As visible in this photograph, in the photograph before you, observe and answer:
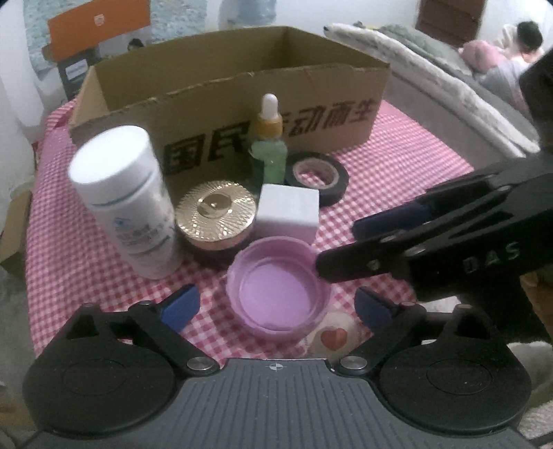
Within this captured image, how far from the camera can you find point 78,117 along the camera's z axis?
0.419 feet

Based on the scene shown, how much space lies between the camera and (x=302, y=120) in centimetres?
21.7

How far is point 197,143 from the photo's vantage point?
0.179m

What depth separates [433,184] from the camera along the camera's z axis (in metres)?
0.264

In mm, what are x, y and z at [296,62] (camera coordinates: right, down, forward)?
(28, -255, 340)

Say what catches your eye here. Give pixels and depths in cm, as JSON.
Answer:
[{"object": "cardboard box", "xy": [242, 100], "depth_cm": 17.0}, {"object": "green dropper bottle", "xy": [268, 145], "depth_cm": 18.8}, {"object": "white pill bottle", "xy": [124, 200], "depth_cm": 11.5}, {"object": "purple lid", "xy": [278, 290], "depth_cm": 17.7}, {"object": "black tape roll", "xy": [316, 173], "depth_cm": 25.5}, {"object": "gold-lidded jar", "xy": [216, 214], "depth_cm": 16.6}]

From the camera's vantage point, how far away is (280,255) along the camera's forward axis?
7.32 inches

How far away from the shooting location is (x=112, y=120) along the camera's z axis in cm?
12.6

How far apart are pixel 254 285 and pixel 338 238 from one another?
3.16 inches

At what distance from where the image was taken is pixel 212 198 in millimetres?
172

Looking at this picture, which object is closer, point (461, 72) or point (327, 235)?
point (327, 235)

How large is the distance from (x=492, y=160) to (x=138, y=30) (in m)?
1.258

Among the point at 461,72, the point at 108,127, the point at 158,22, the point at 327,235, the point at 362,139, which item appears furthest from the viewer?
the point at 158,22

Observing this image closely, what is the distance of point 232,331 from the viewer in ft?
0.513

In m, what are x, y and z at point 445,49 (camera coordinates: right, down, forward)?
(0.641, -0.683, 0.655)

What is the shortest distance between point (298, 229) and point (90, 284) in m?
0.174

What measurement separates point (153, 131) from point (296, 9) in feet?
6.535

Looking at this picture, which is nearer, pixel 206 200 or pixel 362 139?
pixel 206 200
